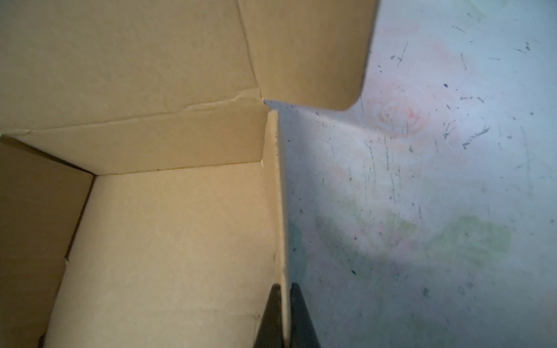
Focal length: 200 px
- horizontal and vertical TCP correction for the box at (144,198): 10 cm to the left and 1 cm up.
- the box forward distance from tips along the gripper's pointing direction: 6 cm.
